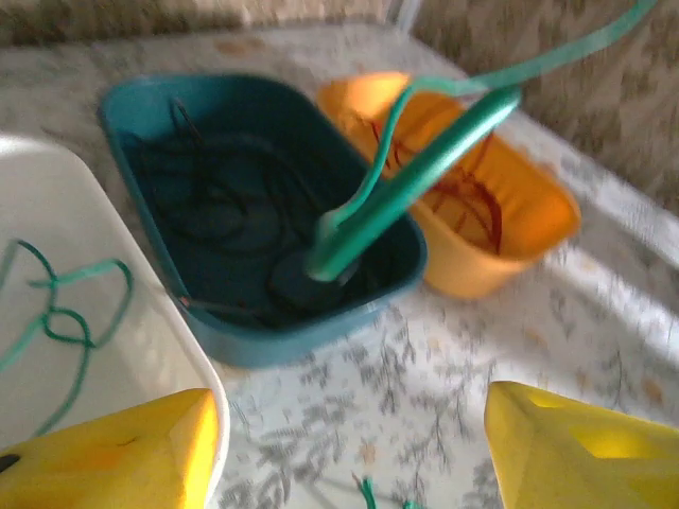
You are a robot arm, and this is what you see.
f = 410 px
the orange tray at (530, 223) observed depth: 16 inches
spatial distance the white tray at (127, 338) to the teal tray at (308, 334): 4 inches
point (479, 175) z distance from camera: 17 inches
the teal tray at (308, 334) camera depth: 9 inches
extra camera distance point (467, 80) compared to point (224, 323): 18 inches
